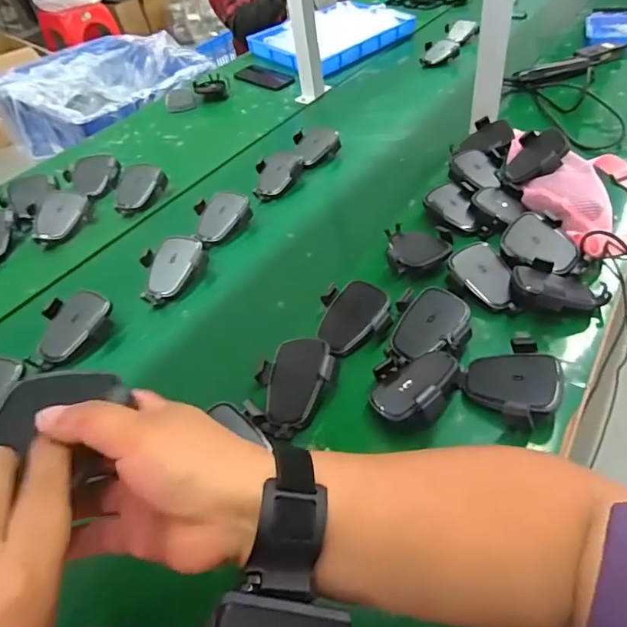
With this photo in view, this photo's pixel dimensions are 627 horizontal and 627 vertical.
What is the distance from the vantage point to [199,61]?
1337 mm

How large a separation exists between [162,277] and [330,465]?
0.520 m

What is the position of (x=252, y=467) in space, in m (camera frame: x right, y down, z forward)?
(-0.031, 0.081, 0.275)

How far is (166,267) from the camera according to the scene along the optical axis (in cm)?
74.6

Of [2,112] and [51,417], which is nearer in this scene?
[51,417]

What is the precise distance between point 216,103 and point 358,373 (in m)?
0.877

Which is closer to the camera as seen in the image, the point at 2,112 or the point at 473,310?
the point at 473,310

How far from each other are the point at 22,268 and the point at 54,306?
175 mm

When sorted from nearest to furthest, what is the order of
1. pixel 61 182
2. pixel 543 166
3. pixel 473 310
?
pixel 473 310
pixel 543 166
pixel 61 182

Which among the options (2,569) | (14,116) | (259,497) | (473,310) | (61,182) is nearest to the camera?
(2,569)

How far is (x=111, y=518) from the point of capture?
0.326 metres

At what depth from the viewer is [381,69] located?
1.220 m

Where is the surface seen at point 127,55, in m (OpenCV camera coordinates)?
(-0.613, -0.859, 1.560)

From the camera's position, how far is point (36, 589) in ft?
0.755

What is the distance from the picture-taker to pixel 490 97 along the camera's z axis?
0.837m

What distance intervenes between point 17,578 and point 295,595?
123 mm

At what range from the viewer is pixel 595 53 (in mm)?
1030

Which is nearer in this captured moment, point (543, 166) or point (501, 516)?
point (501, 516)

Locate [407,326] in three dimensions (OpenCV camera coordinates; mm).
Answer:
(119, 14, 588)

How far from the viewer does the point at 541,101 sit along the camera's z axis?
0.961 m

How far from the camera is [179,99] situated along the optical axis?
45.45 inches

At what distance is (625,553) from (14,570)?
280 mm

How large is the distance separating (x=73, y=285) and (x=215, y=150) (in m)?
0.412
